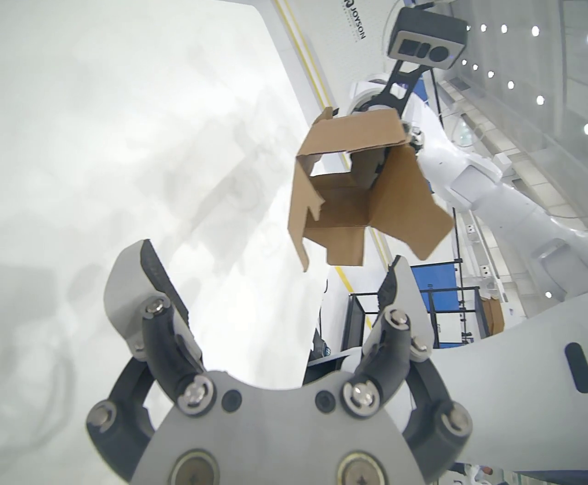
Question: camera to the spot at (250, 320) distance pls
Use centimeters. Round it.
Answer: 31cm

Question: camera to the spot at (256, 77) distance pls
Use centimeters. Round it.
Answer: 42cm

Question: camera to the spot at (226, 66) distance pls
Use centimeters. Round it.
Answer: 35cm

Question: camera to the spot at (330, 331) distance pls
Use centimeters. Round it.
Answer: 188cm

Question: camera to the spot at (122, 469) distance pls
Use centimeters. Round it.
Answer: 5cm

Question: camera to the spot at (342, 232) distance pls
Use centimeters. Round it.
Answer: 21cm

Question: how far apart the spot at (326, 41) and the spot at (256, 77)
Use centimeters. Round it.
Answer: 271cm

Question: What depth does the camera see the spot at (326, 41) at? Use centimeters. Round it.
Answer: 227cm

